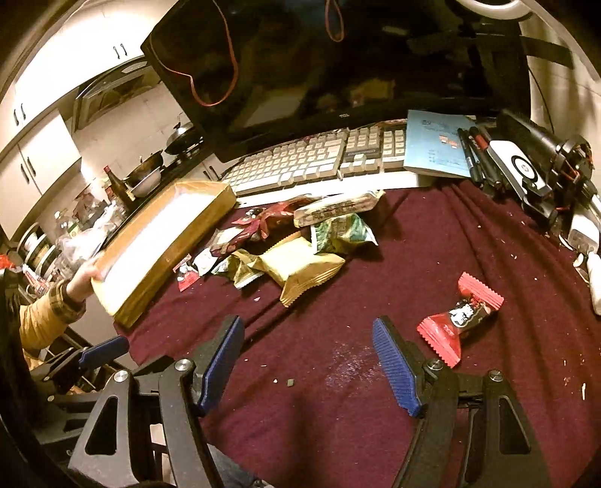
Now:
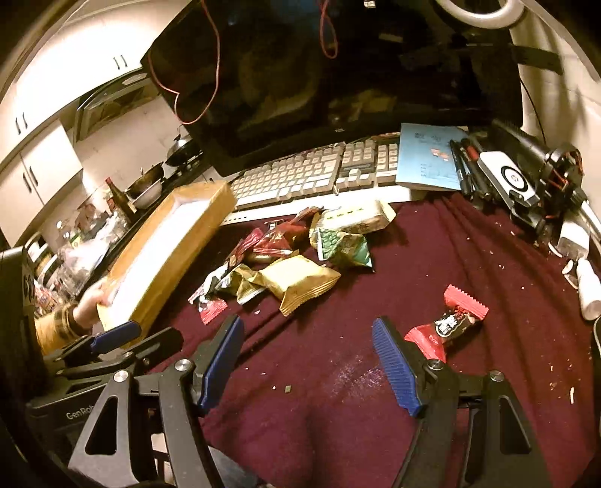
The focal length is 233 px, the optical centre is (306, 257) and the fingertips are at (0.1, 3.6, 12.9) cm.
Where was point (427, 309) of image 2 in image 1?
[441, 298]
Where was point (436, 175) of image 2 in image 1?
[445, 161]
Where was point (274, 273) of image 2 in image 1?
[274, 259]
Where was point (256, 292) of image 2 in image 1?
[255, 276]
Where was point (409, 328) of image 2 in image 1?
[422, 317]
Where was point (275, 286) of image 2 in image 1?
[276, 273]
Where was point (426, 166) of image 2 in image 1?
[434, 152]
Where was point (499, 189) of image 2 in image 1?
[510, 178]
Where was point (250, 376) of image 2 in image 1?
[250, 368]
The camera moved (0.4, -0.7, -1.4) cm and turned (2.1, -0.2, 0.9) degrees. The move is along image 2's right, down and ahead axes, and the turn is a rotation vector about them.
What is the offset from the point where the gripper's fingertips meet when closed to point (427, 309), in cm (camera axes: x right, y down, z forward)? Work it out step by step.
Match in image 1: (441, 298)
Lens distortion: too large to triangulate
Depth by eye ≈ 16.5 cm
Right of the camera ≈ 9.8 cm
Down from the camera ≈ 4.1 cm
Offset = (right, down, depth) − fingertips = (9.8, 4.1, 16.5) − (0.1, 3.6, 12.9) = (9.7, 0.5, 3.6) cm
Between the fingers? no
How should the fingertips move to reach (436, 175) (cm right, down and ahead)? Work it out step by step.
Match in image 1: (445, 161)
Lens distortion: too large to triangulate
Depth by eye ≈ 24.5 cm
Right of the camera ≈ 16.4 cm
Down from the camera ≈ -10.4 cm
Offset = (right, down, depth) − fingertips = (16.4, -10.4, 24.5) − (0.1, 3.6, 12.9) = (16.3, -14.0, 11.6) cm
Between the fingers? no
